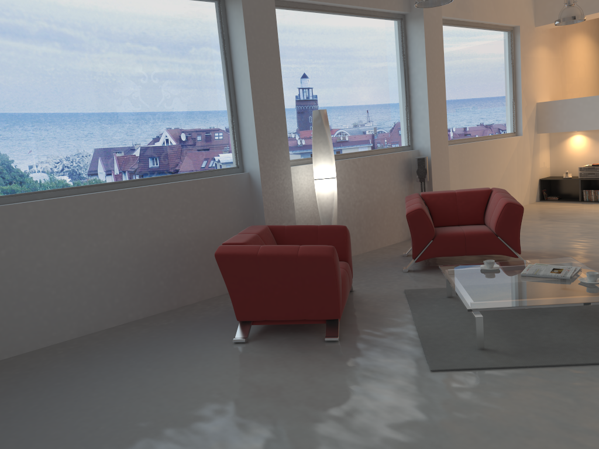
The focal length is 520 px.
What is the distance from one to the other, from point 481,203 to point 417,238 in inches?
39.7

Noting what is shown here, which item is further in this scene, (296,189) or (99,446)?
(296,189)

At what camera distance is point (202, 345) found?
3981 millimetres

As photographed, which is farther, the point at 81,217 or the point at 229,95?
the point at 229,95

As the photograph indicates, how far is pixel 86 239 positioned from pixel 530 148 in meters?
7.59

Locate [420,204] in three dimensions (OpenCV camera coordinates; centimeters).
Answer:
(128, -21, 550)

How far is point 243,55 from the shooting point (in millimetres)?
5135

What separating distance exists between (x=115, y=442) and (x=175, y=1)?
3943mm

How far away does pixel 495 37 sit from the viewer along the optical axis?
8.36m

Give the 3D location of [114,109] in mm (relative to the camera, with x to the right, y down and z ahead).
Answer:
(-1651, -1028, 4640)

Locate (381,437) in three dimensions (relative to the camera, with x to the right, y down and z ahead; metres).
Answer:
(0.41, 1.05, 2.57)

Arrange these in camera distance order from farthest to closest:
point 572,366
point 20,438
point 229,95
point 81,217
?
point 229,95
point 81,217
point 572,366
point 20,438

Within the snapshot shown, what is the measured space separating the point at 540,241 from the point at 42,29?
5730mm

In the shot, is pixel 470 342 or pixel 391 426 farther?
pixel 470 342

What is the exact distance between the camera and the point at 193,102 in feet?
16.8

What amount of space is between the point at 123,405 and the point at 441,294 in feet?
9.25

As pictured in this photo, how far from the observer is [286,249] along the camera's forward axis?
389 cm

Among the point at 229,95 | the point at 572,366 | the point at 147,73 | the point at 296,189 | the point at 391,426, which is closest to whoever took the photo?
the point at 391,426

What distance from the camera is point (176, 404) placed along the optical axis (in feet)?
10.1

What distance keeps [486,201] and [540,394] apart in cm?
334

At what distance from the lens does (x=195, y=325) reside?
14.6ft

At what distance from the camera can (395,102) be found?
6.96 meters

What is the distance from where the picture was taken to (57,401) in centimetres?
329
